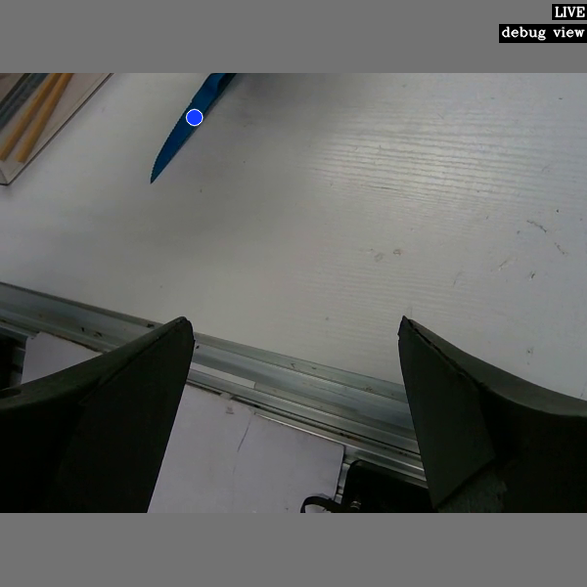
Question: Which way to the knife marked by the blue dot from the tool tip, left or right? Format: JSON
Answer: {"answer": "left"}

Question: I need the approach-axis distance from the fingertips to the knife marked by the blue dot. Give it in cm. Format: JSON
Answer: {"answer_cm": 26}

